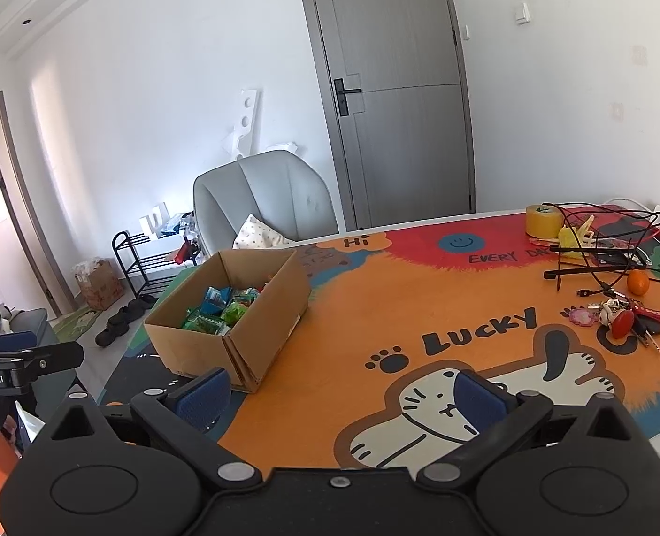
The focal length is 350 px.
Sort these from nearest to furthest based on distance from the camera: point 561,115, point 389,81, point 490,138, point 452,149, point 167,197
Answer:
point 561,115
point 490,138
point 389,81
point 452,149
point 167,197

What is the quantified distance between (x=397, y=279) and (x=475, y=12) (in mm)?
1669

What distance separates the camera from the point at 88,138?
1974 millimetres

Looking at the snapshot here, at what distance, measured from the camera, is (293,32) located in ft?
5.623

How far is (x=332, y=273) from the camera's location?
2.135 ft

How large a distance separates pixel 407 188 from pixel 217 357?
77.90 inches

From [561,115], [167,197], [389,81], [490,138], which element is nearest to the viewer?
[561,115]

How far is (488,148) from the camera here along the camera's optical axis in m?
1.737

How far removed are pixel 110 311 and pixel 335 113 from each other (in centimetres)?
212.7

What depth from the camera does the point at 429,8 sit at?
1602 millimetres

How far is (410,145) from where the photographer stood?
2.033m

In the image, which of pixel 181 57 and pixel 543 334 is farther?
pixel 181 57

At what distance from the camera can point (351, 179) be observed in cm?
214.5

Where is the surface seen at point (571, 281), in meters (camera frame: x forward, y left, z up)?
(0.477, -0.394, -0.017)

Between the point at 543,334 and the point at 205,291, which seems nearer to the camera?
the point at 543,334

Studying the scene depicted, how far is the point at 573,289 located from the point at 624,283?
4.36 inches

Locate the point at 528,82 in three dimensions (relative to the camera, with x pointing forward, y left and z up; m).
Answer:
(1.102, -0.789, 0.761)

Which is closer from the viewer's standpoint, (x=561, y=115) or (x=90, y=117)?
(x=561, y=115)

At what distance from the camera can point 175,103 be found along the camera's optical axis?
1.901 metres

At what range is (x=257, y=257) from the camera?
552 mm

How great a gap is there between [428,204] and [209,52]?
1.710 m

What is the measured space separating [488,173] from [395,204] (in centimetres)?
64.7

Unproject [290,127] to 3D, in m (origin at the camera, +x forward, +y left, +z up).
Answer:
(1.997, 0.242, 0.848)
